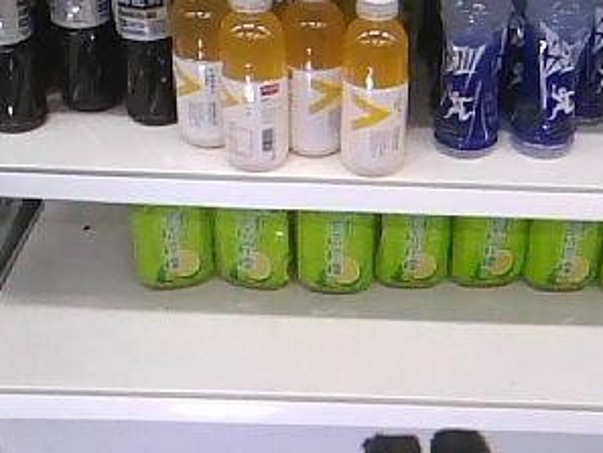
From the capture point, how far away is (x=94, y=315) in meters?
1.29

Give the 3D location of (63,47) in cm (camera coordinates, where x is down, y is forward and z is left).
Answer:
(-19.1, 113.0, 25.1)

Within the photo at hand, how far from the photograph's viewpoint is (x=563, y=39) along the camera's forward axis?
1.01 m

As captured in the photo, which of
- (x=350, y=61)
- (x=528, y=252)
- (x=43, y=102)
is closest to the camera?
(x=350, y=61)

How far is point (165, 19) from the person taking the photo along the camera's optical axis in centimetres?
107.5

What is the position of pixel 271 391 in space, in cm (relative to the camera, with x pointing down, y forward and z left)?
(19.2, 117.7, 3.5)

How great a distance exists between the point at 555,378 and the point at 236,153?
0.46 m

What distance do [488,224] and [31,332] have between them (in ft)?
1.88

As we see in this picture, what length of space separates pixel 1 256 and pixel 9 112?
0.34m

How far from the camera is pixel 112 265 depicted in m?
1.37

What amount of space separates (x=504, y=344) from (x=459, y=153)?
0.28 m

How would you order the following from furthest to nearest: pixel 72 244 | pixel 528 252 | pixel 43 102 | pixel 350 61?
1. pixel 72 244
2. pixel 528 252
3. pixel 43 102
4. pixel 350 61

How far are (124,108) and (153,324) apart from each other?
27.3 cm

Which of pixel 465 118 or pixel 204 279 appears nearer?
pixel 465 118

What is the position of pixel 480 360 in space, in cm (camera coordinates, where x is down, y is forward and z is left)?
(16.3, 120.2, -21.6)

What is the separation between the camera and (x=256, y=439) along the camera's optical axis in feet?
3.95

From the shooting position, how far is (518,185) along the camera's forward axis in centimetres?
104.5

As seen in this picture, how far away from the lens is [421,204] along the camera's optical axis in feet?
3.48

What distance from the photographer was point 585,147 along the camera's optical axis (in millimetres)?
1100

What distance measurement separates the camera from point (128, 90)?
1.14 metres

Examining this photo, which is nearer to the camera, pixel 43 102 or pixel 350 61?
pixel 350 61

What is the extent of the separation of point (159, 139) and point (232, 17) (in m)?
0.19

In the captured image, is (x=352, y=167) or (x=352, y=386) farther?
(x=352, y=386)
